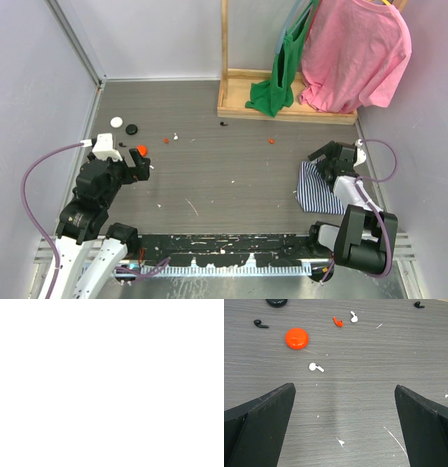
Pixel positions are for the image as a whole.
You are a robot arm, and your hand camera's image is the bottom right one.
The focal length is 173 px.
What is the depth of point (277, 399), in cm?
11.2
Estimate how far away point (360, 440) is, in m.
0.351
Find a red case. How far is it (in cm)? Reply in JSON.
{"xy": [297, 338], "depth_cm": 36.8}
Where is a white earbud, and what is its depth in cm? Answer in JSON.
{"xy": [315, 367], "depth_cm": 36.8}
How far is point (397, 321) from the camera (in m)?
0.459
